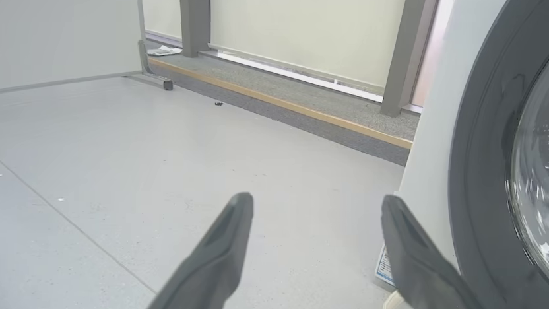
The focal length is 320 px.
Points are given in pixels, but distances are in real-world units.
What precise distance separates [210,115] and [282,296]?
0.977 m

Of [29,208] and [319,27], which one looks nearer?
[29,208]

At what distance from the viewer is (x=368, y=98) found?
1.409m

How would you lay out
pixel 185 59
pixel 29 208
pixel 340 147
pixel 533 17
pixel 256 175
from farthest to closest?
pixel 185 59 > pixel 340 147 > pixel 256 175 > pixel 29 208 > pixel 533 17

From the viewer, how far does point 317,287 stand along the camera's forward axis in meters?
0.657

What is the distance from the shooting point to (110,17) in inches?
59.19

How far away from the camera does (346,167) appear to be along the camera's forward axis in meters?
1.121

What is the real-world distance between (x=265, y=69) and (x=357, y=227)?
112.0 centimetres

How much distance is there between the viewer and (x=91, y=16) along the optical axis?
144.7 centimetres

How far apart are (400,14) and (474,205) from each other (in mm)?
1026

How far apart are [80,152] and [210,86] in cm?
69.8

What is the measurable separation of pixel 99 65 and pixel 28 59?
257 mm

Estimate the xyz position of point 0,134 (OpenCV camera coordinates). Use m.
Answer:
(-0.872, -0.063, 1.149)

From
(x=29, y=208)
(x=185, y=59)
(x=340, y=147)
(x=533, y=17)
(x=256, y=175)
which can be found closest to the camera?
(x=533, y=17)

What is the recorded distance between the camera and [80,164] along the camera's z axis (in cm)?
102.0

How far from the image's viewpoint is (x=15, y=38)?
129.2 cm

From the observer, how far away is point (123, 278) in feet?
2.170

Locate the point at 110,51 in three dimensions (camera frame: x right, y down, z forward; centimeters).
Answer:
(-72.0, -45.7, 156.4)

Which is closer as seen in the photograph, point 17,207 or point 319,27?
point 17,207

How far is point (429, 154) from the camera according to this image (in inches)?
19.25

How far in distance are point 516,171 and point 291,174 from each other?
70.7cm

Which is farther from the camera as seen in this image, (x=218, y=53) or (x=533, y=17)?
(x=218, y=53)

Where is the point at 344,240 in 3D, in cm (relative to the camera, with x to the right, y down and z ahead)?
(17.4, 21.4, 78.4)
